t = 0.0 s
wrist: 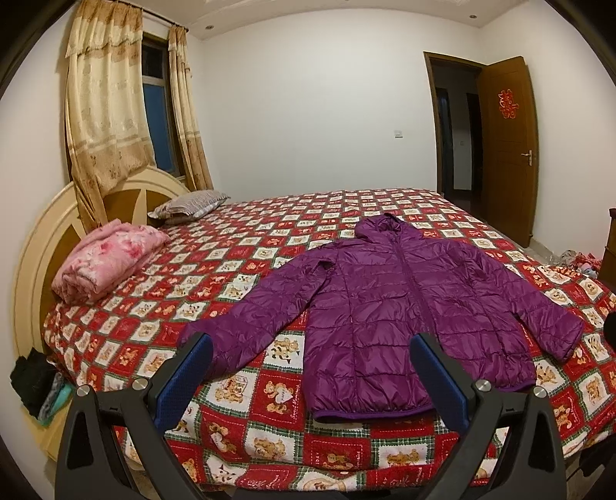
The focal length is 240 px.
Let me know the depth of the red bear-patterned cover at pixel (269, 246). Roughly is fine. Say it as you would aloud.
eighty-five centimetres
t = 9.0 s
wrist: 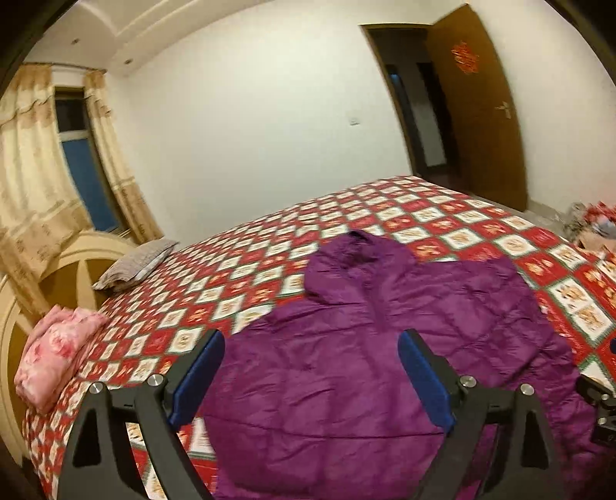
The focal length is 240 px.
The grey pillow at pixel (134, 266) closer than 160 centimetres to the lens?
yes
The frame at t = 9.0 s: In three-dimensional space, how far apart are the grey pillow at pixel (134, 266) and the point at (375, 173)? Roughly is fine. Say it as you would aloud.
two hundred eight centimetres
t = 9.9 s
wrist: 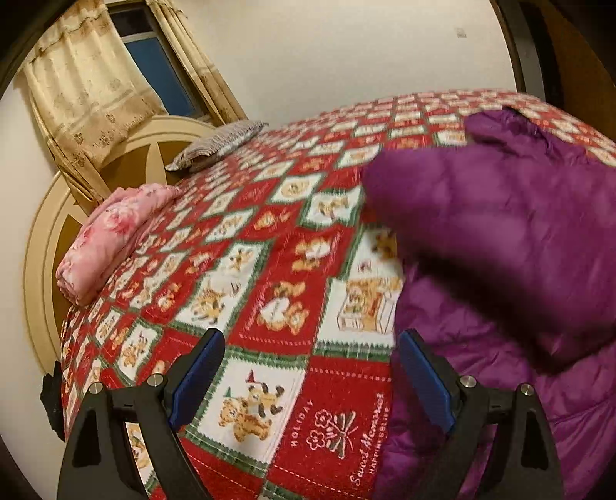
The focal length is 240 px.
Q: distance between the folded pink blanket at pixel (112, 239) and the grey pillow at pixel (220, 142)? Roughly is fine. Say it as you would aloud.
eighty centimetres
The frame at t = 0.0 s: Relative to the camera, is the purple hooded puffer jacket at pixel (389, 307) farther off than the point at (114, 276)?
no
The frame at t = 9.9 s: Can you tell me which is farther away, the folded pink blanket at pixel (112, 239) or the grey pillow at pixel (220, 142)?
the grey pillow
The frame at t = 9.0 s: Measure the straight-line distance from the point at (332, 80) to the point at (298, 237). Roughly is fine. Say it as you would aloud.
one hundred eighty centimetres
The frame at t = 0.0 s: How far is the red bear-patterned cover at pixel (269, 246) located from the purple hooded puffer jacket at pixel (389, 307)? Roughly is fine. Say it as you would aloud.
fifty-three centimetres
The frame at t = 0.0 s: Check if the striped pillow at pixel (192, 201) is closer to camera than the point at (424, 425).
no
